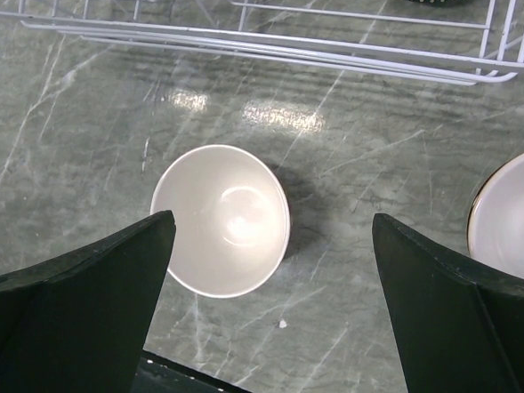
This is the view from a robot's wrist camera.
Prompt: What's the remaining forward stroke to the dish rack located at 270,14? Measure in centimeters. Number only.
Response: 23.8

